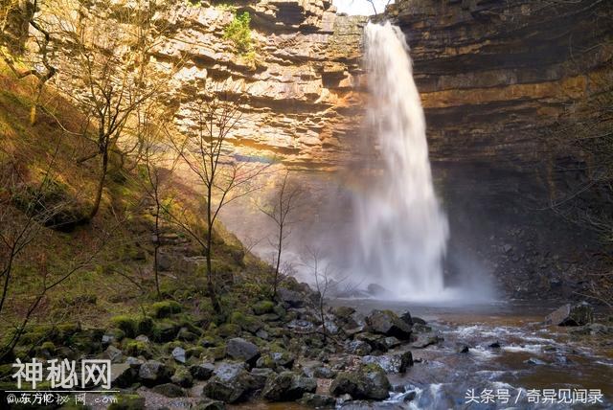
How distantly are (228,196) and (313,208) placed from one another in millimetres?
5132

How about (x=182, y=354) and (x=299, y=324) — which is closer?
(x=182, y=354)

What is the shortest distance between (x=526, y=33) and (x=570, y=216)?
8.52 m

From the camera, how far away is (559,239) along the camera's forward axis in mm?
21422

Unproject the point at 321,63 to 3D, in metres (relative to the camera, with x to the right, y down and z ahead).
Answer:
(0.79, -7.49, 22.00)

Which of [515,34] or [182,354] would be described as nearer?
[182,354]

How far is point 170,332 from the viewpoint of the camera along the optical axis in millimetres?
6801

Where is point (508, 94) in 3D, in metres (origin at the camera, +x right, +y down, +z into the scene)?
(9.85, -5.41, 20.27)

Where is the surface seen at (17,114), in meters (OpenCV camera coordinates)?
(-6.97, -2.19, 10.02)

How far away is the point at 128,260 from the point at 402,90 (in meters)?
17.2

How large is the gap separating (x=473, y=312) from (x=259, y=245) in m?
11.5

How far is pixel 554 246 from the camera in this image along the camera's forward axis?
21.3 m

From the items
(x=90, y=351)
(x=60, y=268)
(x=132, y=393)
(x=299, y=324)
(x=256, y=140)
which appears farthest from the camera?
(x=256, y=140)

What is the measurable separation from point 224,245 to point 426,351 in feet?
22.7

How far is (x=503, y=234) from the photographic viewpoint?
23.2 metres

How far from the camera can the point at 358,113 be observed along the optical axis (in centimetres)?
2314

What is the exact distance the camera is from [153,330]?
6695 millimetres

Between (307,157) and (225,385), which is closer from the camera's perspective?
(225,385)

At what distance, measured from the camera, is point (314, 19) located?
2155cm

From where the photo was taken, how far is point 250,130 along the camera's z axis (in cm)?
2228

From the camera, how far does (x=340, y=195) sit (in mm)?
24797

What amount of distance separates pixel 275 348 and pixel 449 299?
518 inches

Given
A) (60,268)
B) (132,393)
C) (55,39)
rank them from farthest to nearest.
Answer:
(55,39)
(60,268)
(132,393)
